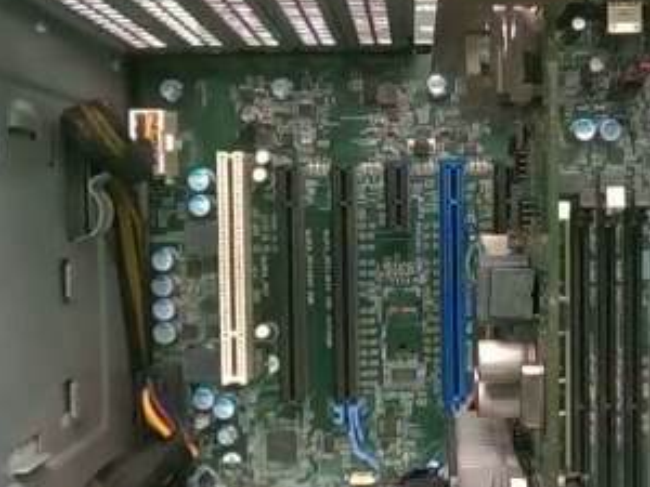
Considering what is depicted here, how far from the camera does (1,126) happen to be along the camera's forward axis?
240 millimetres

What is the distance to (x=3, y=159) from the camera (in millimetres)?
241

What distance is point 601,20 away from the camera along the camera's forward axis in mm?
308

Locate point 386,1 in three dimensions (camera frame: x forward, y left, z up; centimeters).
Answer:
(25.1, -1.8, 7.1)

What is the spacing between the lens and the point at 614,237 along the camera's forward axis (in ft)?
1.018

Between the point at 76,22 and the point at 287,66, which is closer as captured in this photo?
the point at 76,22

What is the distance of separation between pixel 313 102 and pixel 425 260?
2.88 inches

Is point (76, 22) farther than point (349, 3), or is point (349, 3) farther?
point (76, 22)

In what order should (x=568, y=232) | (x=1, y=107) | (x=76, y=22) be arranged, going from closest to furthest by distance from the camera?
(x=1, y=107) → (x=76, y=22) → (x=568, y=232)

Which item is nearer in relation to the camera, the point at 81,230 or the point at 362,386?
the point at 81,230

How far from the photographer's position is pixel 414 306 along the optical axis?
0.323 m

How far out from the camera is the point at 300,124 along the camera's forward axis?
1.072 ft

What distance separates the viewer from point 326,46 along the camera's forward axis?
314 millimetres

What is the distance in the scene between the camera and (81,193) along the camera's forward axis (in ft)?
0.954

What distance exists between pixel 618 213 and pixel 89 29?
0.194 m

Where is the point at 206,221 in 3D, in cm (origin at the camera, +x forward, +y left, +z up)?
(32.7, 4.3, 0.8)

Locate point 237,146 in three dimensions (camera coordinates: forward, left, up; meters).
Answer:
(0.329, 0.032, 0.037)

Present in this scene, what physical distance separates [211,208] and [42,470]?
0.111 m

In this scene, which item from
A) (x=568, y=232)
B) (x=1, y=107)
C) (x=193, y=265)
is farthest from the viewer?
(x=193, y=265)

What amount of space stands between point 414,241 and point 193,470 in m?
0.121

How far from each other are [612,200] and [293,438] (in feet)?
0.489

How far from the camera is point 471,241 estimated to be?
1.048ft

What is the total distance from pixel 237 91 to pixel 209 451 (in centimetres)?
13.7
